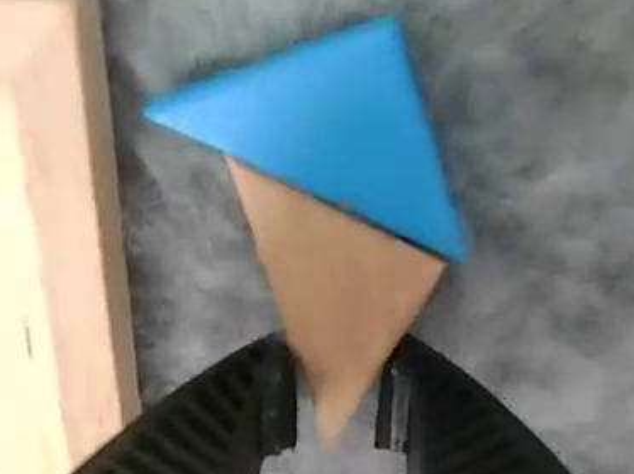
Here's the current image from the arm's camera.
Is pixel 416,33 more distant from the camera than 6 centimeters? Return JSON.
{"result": true}
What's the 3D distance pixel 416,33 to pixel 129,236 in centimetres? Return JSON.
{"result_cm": 5.2}
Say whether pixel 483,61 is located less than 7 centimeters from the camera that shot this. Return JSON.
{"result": false}
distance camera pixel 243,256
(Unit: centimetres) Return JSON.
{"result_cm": 11.8}
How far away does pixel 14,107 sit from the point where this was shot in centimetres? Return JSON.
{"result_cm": 10.1}
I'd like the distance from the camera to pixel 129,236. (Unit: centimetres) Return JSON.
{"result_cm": 11.8}
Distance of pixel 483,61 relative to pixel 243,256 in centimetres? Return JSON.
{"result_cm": 4.6}
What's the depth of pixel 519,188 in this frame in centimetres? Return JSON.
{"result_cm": 11.0}
